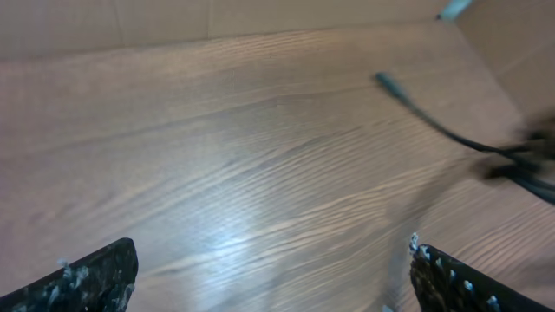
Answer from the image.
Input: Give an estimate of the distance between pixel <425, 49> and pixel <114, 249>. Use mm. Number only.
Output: 837
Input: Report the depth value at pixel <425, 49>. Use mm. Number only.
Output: 731
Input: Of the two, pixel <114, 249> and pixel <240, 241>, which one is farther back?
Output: pixel <240, 241>
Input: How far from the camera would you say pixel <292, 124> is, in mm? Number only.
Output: 526
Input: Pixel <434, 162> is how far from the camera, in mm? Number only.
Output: 587
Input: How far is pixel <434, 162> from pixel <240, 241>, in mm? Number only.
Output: 433
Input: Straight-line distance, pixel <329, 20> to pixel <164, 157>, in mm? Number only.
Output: 473
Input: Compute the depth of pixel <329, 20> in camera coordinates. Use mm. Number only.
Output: 639
